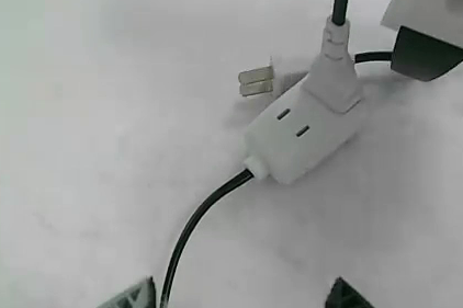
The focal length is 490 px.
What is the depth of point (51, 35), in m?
0.284
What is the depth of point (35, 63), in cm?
27.8
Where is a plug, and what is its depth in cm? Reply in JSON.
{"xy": [323, 111], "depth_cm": 21.0}
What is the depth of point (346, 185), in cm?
20.7
